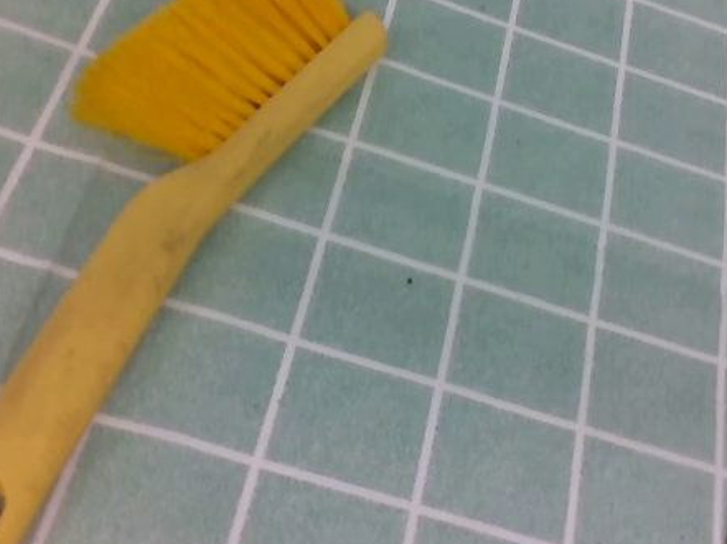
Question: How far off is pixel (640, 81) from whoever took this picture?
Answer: Roughly 386 millimeters from the viewpoint.

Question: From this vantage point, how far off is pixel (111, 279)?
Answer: Approximately 278 millimeters.

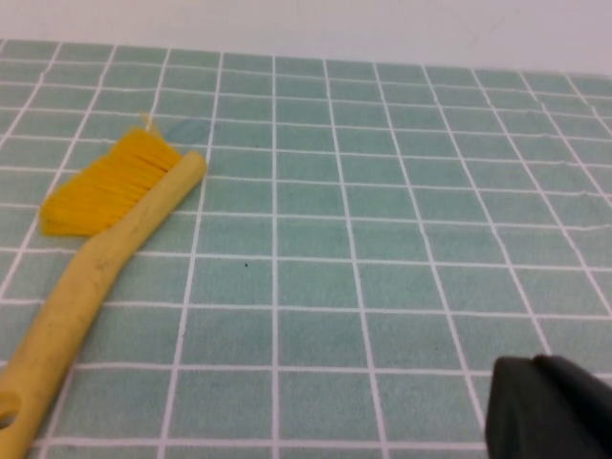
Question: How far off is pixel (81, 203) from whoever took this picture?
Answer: Roughly 334 millimeters from the viewpoint.

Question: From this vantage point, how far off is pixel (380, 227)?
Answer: Approximately 369 millimeters.

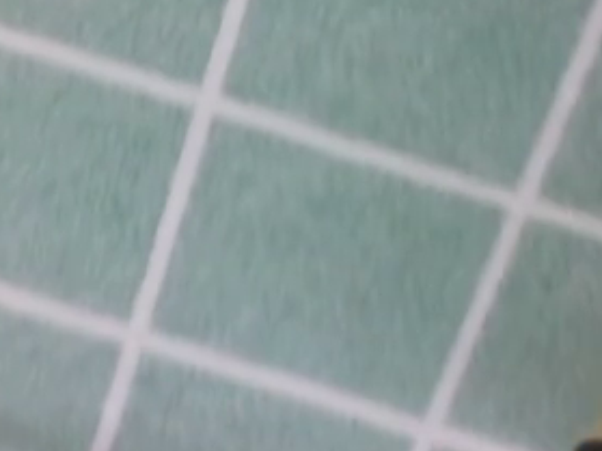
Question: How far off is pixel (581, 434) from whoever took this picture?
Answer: Roughly 200 millimeters from the viewpoint.

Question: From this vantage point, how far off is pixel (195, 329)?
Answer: Approximately 198 millimeters.

